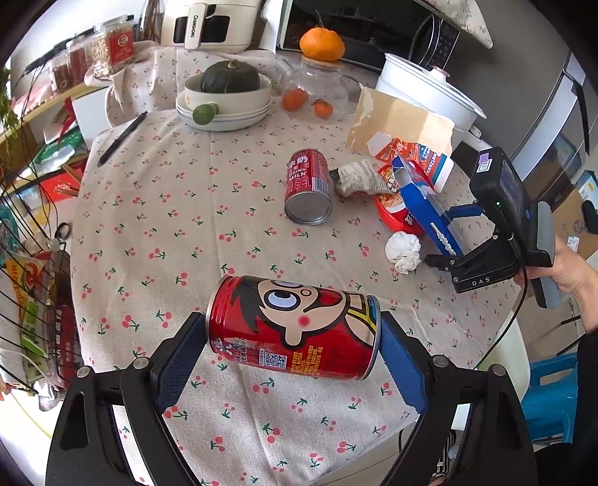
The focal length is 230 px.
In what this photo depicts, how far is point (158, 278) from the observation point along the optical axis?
0.619ft

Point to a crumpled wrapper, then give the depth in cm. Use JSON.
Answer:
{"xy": [359, 178], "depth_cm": 27.6}

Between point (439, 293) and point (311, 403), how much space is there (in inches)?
8.08

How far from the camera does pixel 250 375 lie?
164mm

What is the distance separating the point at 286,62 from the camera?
0.357 m

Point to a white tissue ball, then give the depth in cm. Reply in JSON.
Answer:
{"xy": [401, 250], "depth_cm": 24.1}

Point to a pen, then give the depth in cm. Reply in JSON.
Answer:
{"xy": [122, 137], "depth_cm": 27.5}

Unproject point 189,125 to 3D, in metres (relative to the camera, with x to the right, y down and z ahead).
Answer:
(-0.173, -0.214, 0.315)

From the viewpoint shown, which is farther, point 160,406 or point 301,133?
point 301,133

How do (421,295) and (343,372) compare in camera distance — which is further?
(421,295)

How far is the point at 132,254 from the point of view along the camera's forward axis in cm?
19.3

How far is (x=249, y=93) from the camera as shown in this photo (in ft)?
0.924

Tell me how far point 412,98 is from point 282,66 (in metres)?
0.264

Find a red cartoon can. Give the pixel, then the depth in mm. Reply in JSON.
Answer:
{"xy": [295, 325], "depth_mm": 101}

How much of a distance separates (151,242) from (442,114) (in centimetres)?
48.2

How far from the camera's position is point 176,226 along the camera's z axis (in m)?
0.224

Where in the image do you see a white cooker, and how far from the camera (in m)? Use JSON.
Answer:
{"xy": [426, 90], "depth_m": 0.267}

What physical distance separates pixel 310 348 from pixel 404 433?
0.183 m

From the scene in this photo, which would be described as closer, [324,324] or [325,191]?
[324,324]

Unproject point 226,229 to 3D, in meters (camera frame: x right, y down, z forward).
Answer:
(-0.070, -0.024, 0.235)

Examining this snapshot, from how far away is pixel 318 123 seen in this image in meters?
0.398

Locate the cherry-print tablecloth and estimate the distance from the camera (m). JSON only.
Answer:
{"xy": [168, 232], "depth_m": 0.218}

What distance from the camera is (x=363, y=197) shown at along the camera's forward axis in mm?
307
